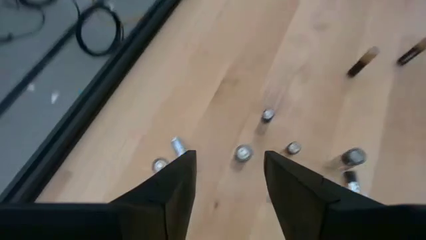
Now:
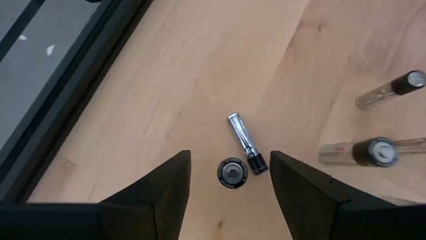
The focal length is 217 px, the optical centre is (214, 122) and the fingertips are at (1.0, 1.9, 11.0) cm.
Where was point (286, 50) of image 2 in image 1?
[214, 95]
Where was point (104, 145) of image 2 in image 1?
[91, 161]
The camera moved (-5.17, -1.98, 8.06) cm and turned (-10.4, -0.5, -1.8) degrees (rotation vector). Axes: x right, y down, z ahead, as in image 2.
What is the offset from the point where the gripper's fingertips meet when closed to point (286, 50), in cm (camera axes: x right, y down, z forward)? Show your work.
Match in image 1: (214, 95)
Lens distortion: small
Corrected for the turn = (214, 95) rotated by (10.4, 0.5, 1.8) degrees = (217, 54)
Parallax in x = 217 - 286 = -69 px
Pixels from centre = 217 - 214 = 3 px
Depth = (focal length * move right - pixels from centre * move ahead) / parallax = (217 * (-5.17) - 3 * 8.06) / (-69) = (-1121.89 - 24.18) / (-69) = -1146.07 / (-69) = 16.6 cm
Right of the camera = (x - centre x) * depth / focal length = (286 - 214) * 16.6 / 217 = 5.5 cm
Down from the camera = (y - centre y) * depth / focal length = (50 - 122) * 16.6 / 217 = -5.5 cm
Offset = (right, down, depth) - fingertips = (5.5, -5.5, 16.6) - (1.0, 1.9, 11.0) = (4.5, -7.4, 5.6) cm
Would the fingertips close on that exact spot? no
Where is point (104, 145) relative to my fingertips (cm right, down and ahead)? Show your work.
Match in image 1: (91, 161)
Lens distortion: small
Corrected for the turn = (91, 161) rotated by (10.4, 0.5, 1.8) degrees = (95, 117)
Parallax in y = 117 - 145 = -28 px
Pixels from centre = 117 - 122 = -5 px
Depth = (focal length * move down - pixels from centre * move ahead) / parallax = (217 * (-1.98) - (-5) * 8.06) / (-28) = (-429.66 - (-40.3)) / (-28) = -389.36 / (-28) = 13.9 cm
Right of the camera: about -7.2 cm
Down from the camera: about 1.5 cm
Offset = (right, down, depth) - fingertips = (-7.2, 1.5, 13.9) - (1.0, 1.9, 11.0) = (-8.2, -0.4, 2.9) cm
Would the fingertips close on that exact spot? no
